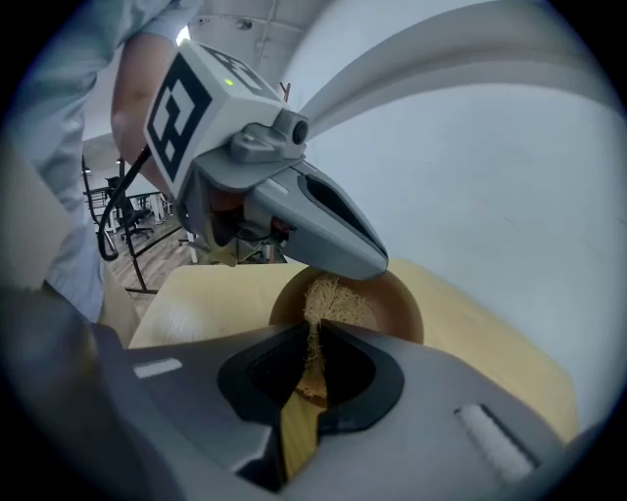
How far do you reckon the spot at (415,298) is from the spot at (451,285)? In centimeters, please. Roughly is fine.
about 18cm
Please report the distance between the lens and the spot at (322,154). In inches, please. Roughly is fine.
about 34in
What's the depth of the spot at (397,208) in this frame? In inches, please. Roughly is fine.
about 18in
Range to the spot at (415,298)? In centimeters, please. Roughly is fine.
about 24cm
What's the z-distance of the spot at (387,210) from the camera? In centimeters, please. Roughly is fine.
about 50cm
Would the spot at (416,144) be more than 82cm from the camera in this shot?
no
